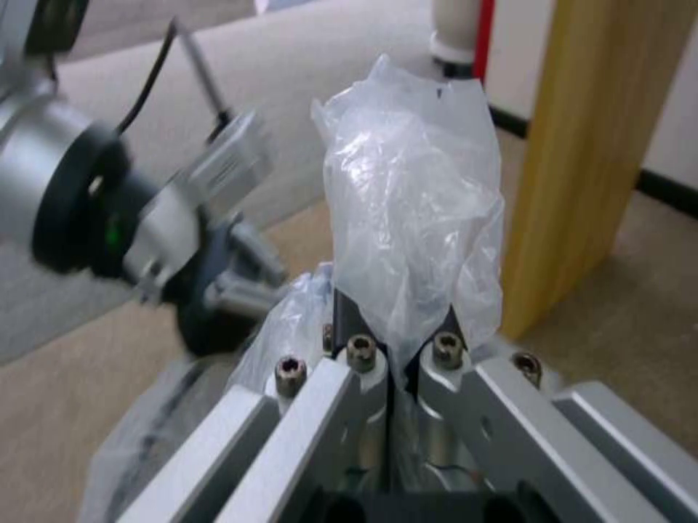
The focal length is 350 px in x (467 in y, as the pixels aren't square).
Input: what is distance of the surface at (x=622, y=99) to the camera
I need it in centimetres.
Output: 48.5 cm
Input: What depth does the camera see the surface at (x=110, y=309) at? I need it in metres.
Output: 0.832 m
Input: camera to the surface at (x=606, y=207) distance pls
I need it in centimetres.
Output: 61.2 cm
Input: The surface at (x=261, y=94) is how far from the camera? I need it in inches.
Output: 64.8 in
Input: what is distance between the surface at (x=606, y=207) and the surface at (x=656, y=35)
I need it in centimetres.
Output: 21.5 cm
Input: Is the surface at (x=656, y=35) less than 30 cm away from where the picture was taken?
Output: no
